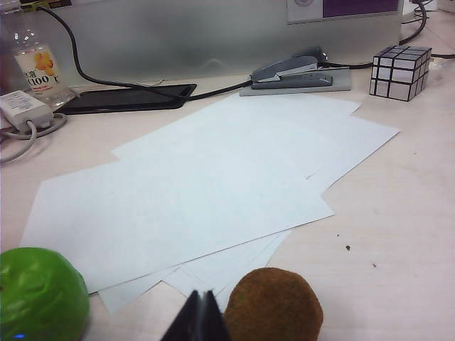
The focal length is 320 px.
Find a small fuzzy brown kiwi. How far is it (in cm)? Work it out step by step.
Position in the image: (274, 305)
Edge pixels: (228, 304), (319, 304)
Size in the image = 319 − 228 = 91 px
Actual size ≈ 5.1 cm
Depth = focal length × actual size / size in the image = 320 × 5.1 / 91 = 17.9 cm
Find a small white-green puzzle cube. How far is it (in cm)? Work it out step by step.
Position in the image: (400, 67)
Edge pixels: (372, 68), (427, 75)
Size in the image = √((427 − 372)² + (75 − 68)²) = 55 px
Actual size ≈ 7.7 cm
Depth = focal length × actual size / size in the image = 320 × 7.7 / 55 = 44.8 cm
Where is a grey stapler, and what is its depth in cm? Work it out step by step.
Position in the image: (296, 74)
Edge pixels: (293, 54), (295, 92)
Size in the image = √((295 − 293)² + (92 − 54)²) = 38 px
Actual size ≈ 6.3 cm
Depth = focal length × actual size / size in the image = 320 × 6.3 / 38 = 53.1 cm
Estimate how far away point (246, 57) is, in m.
0.636
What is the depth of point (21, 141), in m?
0.544
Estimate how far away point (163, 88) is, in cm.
64.7
